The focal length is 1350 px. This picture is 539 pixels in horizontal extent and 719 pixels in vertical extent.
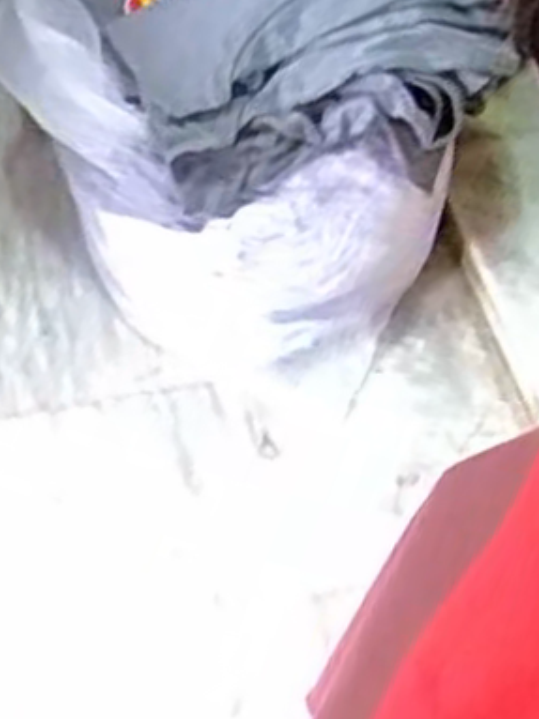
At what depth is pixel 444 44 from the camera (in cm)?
135.2

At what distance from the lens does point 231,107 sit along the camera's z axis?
1.322m

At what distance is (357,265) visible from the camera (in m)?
1.501

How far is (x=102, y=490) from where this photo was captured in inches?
57.47

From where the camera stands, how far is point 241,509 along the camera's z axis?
1.461 meters

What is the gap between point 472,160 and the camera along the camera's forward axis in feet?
5.571

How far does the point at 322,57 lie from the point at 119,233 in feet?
1.096

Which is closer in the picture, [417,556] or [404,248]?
[417,556]

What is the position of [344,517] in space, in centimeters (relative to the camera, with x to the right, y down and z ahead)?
(8.2, 17.0, 146.5)

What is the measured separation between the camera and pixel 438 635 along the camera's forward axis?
0.359 m

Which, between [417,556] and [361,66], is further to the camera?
[361,66]

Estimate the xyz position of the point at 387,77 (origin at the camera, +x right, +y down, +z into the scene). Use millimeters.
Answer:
(118, -282, 1332)

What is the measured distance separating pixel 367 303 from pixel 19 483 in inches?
16.96

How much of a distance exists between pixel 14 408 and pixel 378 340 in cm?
41.4

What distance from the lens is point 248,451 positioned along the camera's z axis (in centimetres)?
149.0

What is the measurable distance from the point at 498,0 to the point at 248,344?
1.548 feet

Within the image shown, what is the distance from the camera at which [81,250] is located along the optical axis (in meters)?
1.638

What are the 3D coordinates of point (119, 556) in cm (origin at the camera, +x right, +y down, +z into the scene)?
(-15.4, 20.3, 142.9)

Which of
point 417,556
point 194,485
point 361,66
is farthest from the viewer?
point 194,485

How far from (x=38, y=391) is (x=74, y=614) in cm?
25.9

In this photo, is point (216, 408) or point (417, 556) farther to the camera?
point (216, 408)

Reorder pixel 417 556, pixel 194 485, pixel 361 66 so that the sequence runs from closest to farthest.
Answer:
1. pixel 417 556
2. pixel 361 66
3. pixel 194 485

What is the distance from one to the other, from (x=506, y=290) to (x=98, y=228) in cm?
47.9
